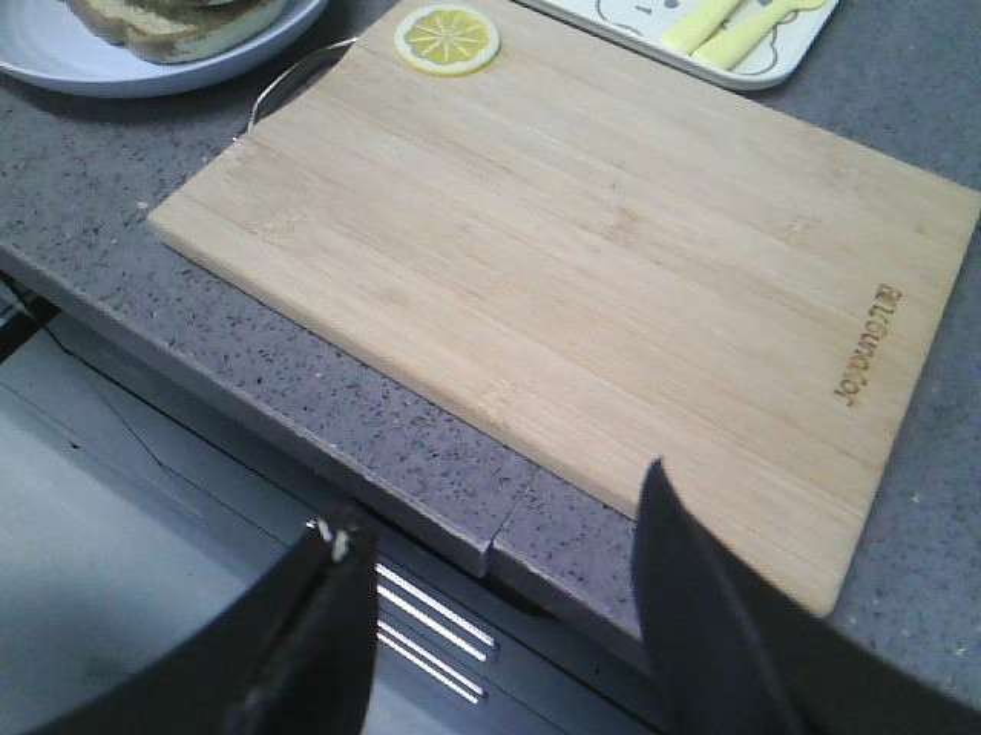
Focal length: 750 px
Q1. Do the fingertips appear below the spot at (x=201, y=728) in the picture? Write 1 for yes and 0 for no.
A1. 0

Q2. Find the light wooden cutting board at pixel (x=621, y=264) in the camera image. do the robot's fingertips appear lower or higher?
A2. lower

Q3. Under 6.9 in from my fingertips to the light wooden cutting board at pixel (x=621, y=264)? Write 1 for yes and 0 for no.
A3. 0

